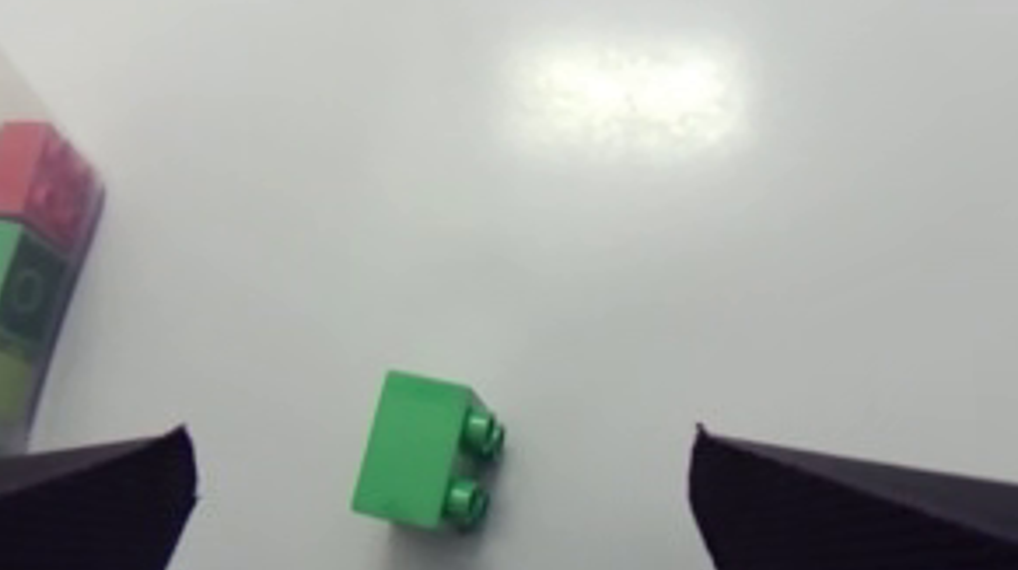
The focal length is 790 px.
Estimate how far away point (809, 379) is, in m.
0.177
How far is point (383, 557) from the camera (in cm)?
18.4
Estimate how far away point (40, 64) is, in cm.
27.9
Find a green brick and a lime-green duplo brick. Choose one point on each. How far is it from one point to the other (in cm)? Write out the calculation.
Green brick: at (8, 278), depth ~ 20.2 cm
Lime-green duplo brick: at (439, 431), depth ~ 16.2 cm
Difference in the image plane ~ 12.6 cm
Depth difference = 20.2 - 16.2 = 4.0 cm
Total distance = sqrt(difference in the image plane**2 + depth difference**2) = sqrt(12.6**2 + 4.0**2) = 13.2 cm
